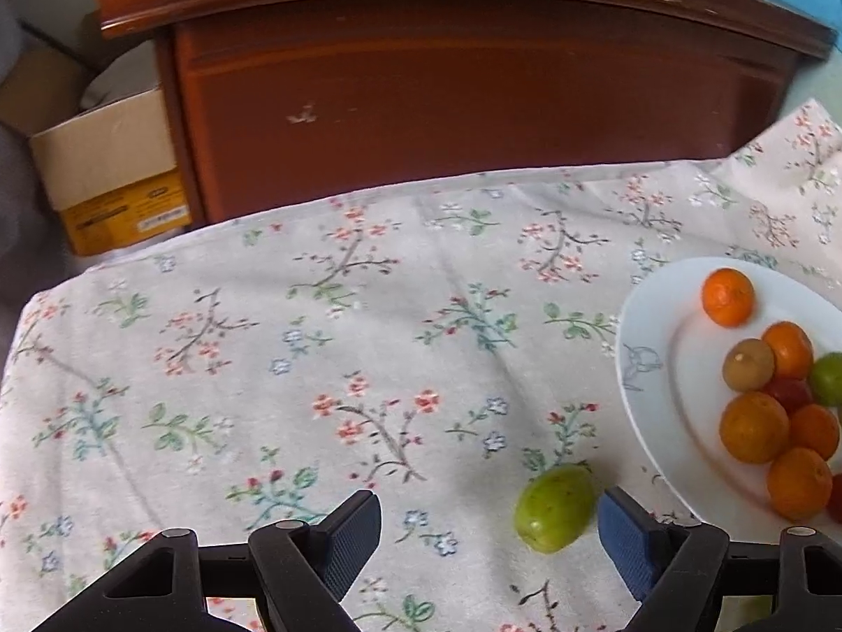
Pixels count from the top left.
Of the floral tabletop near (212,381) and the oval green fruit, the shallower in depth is the oval green fruit.
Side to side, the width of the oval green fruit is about 1.4 inches.
